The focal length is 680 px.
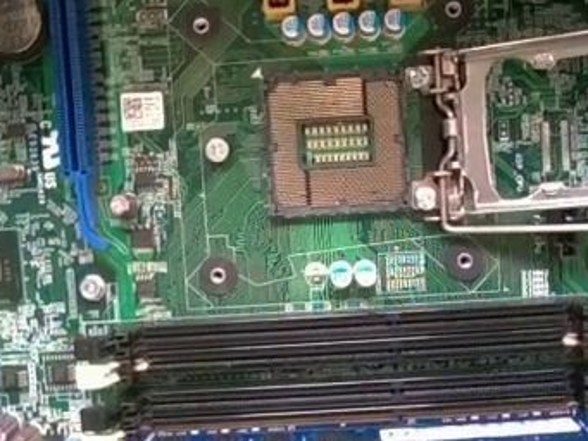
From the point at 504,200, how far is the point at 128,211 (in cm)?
11.0

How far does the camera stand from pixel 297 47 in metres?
0.20

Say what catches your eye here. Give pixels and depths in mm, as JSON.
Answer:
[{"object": "bare socket", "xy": [335, 140], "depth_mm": 205}, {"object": "small white sticker", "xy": [143, 109], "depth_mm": 208}, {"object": "board", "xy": [219, 202], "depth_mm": 208}]

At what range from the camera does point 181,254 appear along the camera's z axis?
20.9 centimetres

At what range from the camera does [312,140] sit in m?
0.20

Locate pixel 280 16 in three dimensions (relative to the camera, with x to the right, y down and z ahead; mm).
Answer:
(-4, -60, 202)

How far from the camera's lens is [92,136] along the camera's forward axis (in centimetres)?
20.5

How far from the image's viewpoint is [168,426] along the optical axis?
203 mm

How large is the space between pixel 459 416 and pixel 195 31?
0.14m

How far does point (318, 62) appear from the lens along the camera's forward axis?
8.07 inches

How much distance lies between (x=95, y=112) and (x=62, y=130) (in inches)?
0.50

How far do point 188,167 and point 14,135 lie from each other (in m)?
0.05

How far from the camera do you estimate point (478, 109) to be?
7.76 inches

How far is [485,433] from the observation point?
17.9 centimetres

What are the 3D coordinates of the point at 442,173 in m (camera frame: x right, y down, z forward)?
(0.043, -0.014, 0.200)
